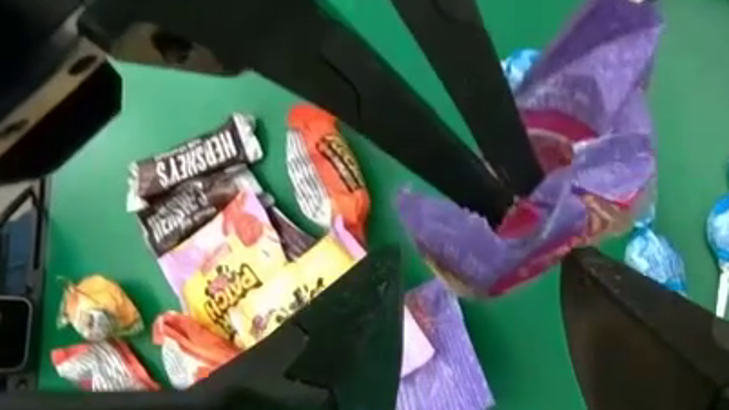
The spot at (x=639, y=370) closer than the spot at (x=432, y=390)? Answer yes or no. yes
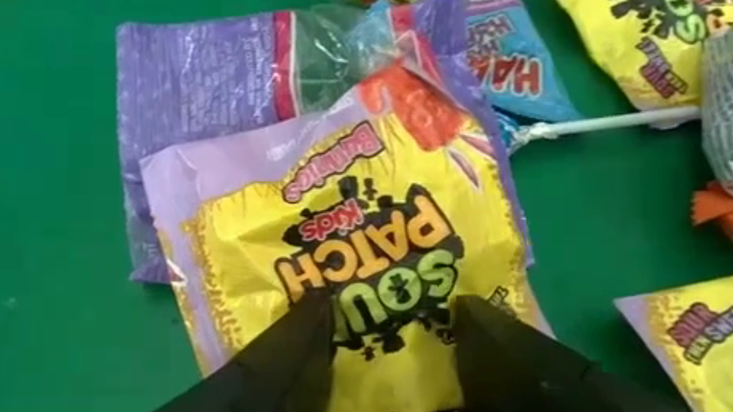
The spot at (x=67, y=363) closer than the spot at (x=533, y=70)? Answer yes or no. yes
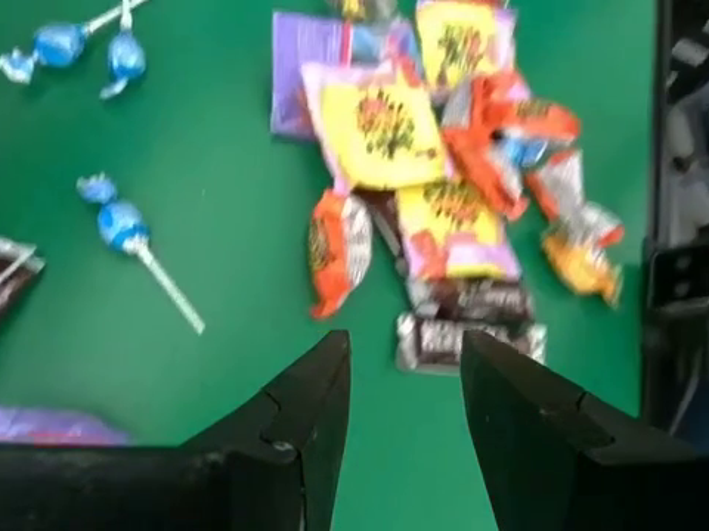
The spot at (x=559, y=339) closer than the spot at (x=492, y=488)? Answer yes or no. no
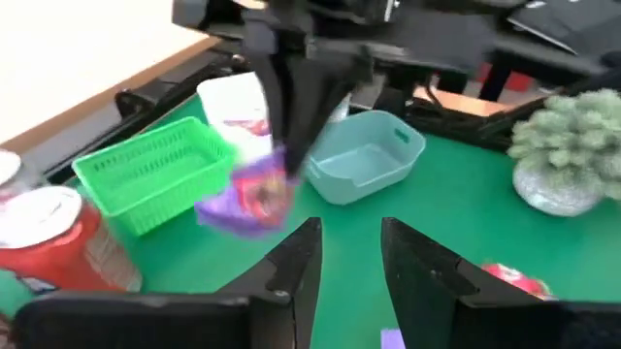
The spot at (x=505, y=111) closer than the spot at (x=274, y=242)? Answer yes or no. no
